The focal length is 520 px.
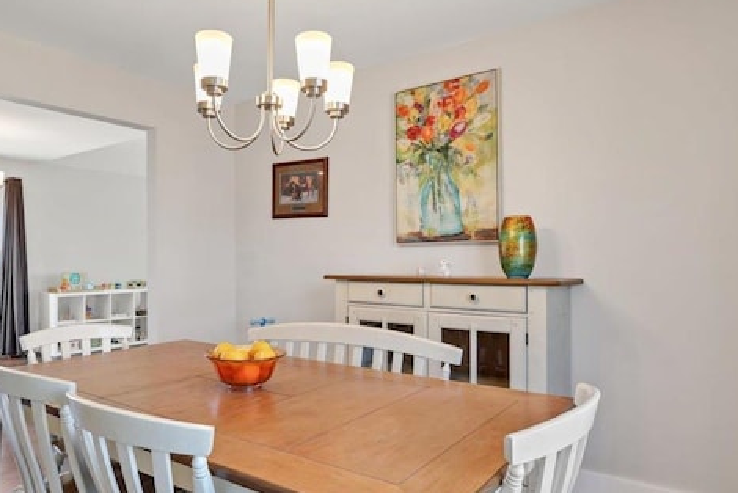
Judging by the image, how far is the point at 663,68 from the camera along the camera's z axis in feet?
8.10

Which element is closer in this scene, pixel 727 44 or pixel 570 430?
pixel 570 430

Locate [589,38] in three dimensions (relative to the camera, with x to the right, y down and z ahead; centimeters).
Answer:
(103, -98, 264)

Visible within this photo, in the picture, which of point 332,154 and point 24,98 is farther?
point 332,154

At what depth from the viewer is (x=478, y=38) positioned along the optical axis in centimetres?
291

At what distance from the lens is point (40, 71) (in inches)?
109

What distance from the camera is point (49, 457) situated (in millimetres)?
1227

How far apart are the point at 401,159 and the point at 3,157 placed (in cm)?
521

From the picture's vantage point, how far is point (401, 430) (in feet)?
3.92

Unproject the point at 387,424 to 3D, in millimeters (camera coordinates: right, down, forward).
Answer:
(39, 423, 1236)

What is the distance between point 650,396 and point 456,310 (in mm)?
919

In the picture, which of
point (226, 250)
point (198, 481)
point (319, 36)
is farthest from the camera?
point (226, 250)

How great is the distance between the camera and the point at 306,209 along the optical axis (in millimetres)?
3525

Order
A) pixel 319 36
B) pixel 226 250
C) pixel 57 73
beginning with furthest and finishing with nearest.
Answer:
pixel 226 250 → pixel 57 73 → pixel 319 36

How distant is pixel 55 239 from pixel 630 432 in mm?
6432

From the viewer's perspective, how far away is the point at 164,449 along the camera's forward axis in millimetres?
889

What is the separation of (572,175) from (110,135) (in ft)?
13.8

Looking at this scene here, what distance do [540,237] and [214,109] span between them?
180 centimetres

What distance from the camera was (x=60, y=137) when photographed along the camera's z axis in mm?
4902

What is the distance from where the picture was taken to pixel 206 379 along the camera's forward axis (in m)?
1.66

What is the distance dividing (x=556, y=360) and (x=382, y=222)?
1.29m

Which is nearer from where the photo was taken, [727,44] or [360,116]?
[727,44]

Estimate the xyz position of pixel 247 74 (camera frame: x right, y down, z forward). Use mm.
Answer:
(-785, -1095, 3312)
